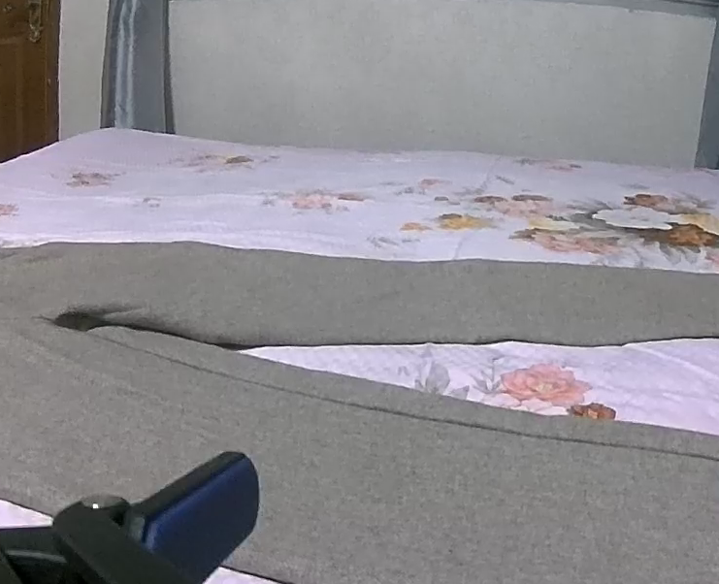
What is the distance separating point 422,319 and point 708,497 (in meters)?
0.282

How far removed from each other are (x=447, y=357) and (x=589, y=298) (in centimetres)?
18.3

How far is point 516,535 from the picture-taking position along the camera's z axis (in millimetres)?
311

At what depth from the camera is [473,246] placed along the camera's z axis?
76.0cm

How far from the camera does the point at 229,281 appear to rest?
62.3 centimetres

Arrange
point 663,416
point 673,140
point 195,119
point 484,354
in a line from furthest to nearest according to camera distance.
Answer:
point 195,119
point 673,140
point 484,354
point 663,416

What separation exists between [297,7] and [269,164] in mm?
790

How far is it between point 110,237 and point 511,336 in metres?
0.509

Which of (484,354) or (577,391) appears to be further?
(484,354)

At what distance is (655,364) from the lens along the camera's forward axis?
18.81 inches

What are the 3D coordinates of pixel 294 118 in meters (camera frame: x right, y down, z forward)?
(-0.191, -0.479, 1.976)

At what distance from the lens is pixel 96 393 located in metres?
0.437

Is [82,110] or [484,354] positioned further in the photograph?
[82,110]

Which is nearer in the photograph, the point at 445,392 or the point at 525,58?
the point at 445,392

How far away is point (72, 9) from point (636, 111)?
1700 millimetres

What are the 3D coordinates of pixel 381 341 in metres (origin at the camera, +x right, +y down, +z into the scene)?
(0.016, 0.036, 0.523)

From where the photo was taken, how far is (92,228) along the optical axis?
870mm

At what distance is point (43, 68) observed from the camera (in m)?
2.071

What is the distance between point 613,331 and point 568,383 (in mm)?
111

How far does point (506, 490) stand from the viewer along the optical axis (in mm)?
345

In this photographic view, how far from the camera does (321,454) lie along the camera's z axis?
1.243ft

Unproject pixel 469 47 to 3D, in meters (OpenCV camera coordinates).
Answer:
(0.276, -0.655, 1.834)

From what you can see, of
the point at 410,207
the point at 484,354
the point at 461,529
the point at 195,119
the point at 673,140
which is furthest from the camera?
the point at 195,119
